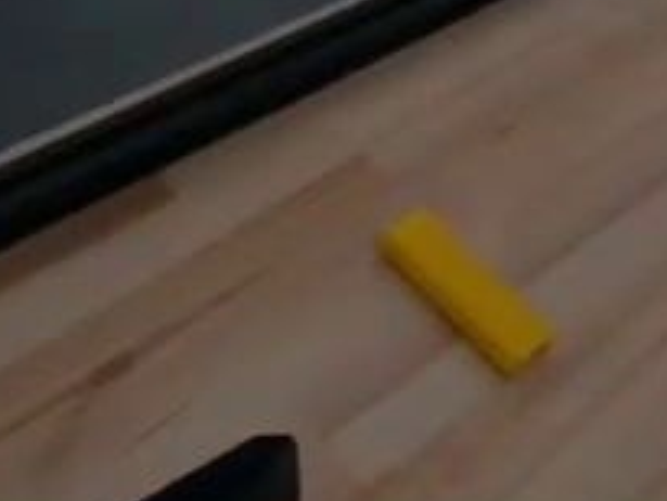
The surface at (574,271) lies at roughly 0.432 meters from the camera.
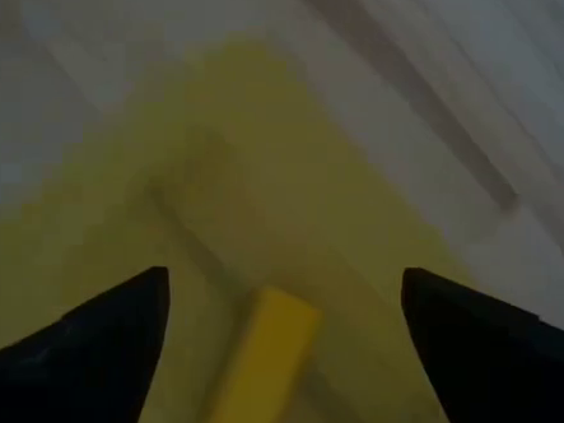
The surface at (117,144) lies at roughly 0.183 meters from the camera.
